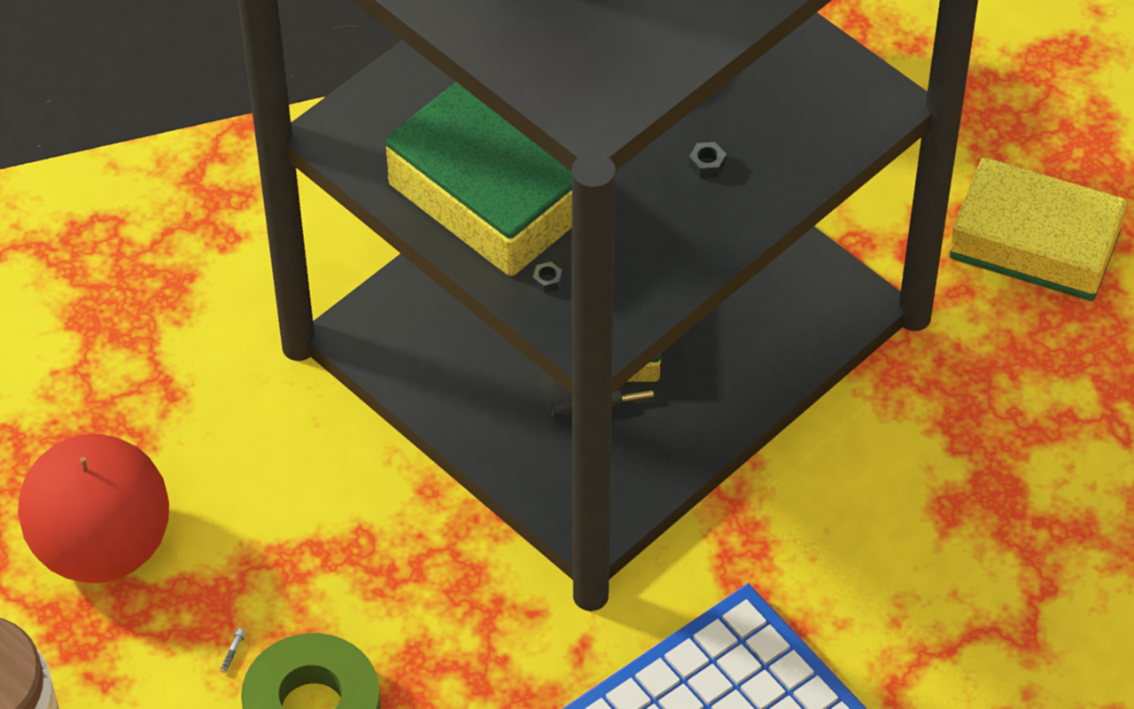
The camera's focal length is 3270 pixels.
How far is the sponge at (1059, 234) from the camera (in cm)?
180.1
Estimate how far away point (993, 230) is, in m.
1.81
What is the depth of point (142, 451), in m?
1.70
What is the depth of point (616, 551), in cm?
170.9
